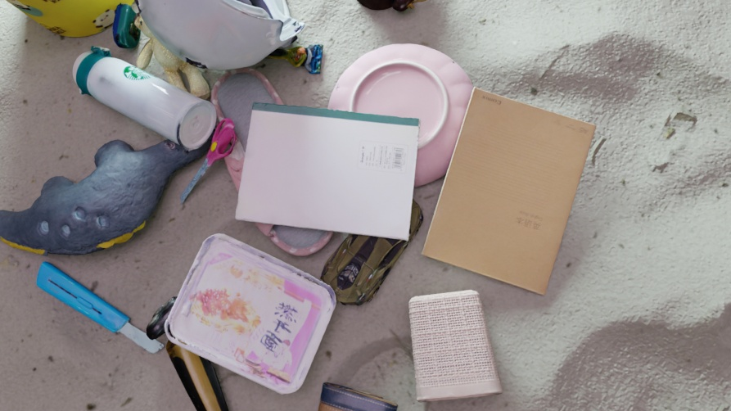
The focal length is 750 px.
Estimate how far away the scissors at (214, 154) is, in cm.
96.6
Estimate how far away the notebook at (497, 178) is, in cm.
88.8
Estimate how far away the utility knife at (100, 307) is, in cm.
97.1
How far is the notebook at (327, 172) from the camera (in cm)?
91.1
